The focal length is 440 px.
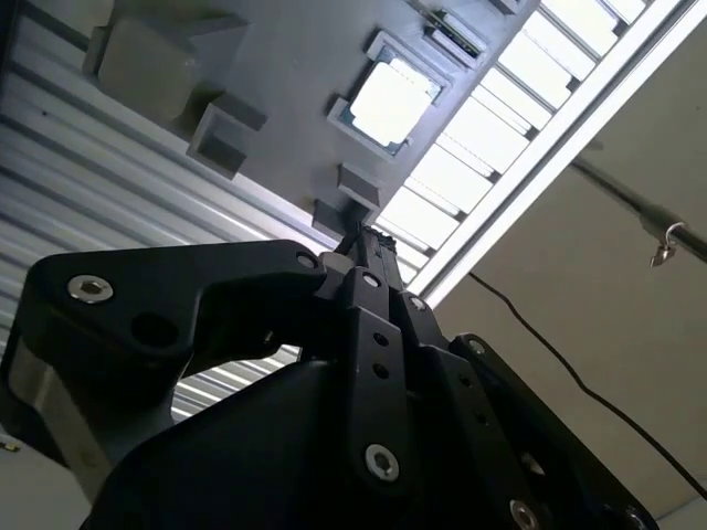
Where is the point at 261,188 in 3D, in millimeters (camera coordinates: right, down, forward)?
(-70, -58, 333)

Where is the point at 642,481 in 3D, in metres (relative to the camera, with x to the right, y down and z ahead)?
(1.353, 1.018, 2.019)

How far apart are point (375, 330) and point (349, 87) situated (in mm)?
237

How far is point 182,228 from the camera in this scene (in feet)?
1.152

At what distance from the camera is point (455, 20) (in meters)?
0.250

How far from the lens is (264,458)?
2.49 inches

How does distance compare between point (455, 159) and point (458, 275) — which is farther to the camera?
point (458, 275)

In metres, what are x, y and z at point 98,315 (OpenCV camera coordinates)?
(-0.038, 0.008, 0.065)

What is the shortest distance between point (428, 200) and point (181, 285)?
0.933 feet

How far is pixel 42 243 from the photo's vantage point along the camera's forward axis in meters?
0.355

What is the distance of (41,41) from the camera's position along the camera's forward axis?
0.916 feet

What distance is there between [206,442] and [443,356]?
0.180ft

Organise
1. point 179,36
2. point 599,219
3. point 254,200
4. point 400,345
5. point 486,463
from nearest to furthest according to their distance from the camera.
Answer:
point 486,463, point 400,345, point 179,36, point 254,200, point 599,219

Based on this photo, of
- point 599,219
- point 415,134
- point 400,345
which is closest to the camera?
point 400,345

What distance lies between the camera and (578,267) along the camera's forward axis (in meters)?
1.346

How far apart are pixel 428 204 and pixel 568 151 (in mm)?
109

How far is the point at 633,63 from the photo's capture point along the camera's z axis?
0.955 ft

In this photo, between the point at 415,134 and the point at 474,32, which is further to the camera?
the point at 415,134

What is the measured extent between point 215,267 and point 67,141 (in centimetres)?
30.0

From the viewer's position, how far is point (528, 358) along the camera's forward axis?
1.555m

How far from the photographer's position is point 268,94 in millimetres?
293

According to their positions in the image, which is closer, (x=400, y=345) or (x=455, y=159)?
(x=400, y=345)

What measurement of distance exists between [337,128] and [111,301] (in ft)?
0.849
